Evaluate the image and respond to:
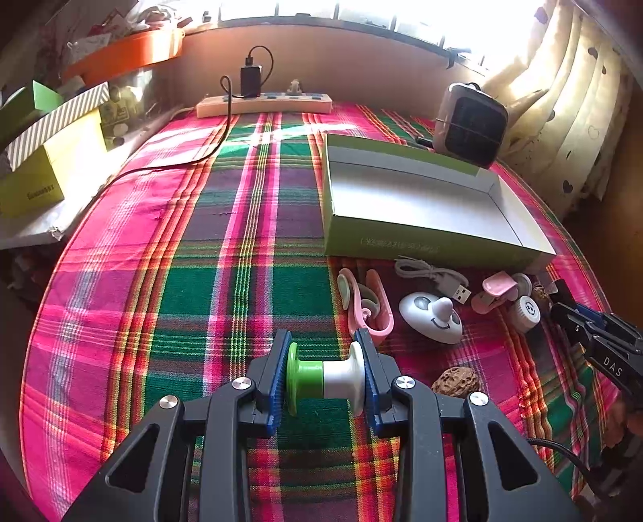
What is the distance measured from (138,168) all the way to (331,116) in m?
0.331

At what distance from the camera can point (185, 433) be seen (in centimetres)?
5.6

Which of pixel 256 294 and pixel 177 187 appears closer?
pixel 256 294

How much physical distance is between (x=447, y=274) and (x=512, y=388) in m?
0.101

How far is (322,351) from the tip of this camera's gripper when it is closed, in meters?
0.009

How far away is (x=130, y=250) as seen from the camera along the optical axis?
0.157 metres

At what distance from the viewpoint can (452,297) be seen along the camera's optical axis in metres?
0.165

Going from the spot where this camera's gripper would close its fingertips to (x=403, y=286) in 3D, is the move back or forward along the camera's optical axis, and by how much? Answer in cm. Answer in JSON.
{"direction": "forward", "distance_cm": 3.5}

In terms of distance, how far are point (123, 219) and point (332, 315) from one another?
0.211 m

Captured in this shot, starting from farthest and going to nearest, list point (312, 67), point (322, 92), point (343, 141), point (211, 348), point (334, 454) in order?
point (322, 92) → point (312, 67) → point (343, 141) → point (211, 348) → point (334, 454)

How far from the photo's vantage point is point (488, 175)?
25.6 centimetres

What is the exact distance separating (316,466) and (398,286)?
0.125 metres

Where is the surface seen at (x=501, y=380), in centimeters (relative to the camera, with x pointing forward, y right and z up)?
(12.6, 12.5, -7.5)

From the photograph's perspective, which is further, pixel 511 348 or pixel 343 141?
pixel 343 141

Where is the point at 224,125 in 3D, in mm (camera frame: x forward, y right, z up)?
(322, -154, 234)

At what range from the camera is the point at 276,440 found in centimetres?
10.0

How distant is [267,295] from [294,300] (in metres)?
0.017

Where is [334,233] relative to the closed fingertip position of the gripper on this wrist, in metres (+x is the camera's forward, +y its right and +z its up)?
(0.024, 0.008, 0.059)

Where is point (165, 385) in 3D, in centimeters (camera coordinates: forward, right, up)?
(10.6, -8.6, -6.2)

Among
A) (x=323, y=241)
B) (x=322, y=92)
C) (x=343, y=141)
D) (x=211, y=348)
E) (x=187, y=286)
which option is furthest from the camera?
(x=322, y=92)

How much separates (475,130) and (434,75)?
1.098 feet

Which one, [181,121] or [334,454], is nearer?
[334,454]

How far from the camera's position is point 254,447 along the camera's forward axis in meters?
0.096

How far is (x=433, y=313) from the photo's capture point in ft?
0.422

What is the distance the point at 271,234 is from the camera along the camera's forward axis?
0.181 meters

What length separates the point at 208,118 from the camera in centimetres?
35.2

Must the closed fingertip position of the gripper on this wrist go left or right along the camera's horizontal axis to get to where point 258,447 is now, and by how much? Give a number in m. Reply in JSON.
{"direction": "left", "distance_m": 0.031}
